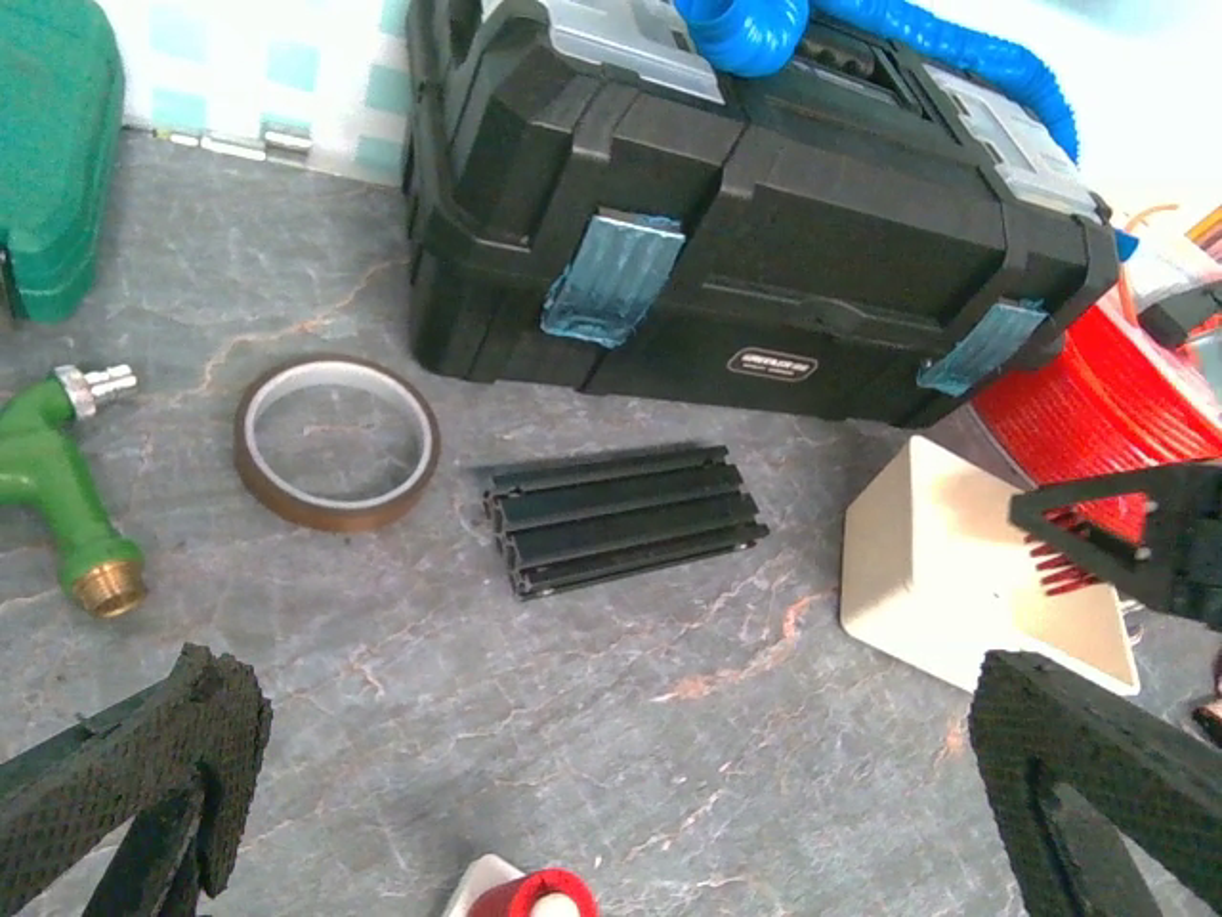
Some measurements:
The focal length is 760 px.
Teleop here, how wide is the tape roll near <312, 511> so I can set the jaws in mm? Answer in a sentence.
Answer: To fit around the tape roll near <312, 511>, the fingers should spread 90mm.
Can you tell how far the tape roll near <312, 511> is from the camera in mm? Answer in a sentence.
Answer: In this image, the depth of the tape roll near <312, 511> is roughly 326mm.
